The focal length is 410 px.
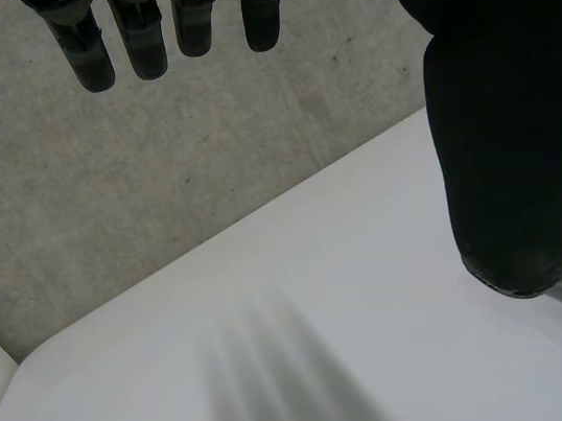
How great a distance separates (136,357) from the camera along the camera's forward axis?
17.39 inches

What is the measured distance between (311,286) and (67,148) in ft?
1.341

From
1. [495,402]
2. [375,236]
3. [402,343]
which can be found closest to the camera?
[495,402]

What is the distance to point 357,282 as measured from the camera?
37.0 centimetres

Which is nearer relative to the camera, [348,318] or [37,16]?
[348,318]

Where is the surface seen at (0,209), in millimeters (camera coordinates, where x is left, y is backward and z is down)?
(392, -564, -1)

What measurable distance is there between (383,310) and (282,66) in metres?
0.454

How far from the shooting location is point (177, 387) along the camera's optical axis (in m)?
0.363

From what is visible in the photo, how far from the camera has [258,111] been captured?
2.135 feet

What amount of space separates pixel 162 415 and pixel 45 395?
8.69 inches

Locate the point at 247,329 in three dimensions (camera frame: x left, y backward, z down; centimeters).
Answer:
(3.2, -38.8, 11.3)

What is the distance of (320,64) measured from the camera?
2.188ft

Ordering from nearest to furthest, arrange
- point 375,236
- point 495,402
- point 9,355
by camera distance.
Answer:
point 495,402
point 375,236
point 9,355

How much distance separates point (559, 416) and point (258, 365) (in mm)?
208

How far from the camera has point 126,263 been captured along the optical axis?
2.080ft

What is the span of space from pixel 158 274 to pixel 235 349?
306 millimetres

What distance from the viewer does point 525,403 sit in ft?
0.691

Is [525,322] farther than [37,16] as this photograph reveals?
No

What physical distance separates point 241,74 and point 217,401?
1.555ft

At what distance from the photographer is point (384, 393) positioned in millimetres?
256

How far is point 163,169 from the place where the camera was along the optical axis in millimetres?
623

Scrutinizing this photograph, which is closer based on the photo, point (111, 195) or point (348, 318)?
point (348, 318)

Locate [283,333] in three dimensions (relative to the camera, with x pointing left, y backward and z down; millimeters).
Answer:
(-2, -357, 107)
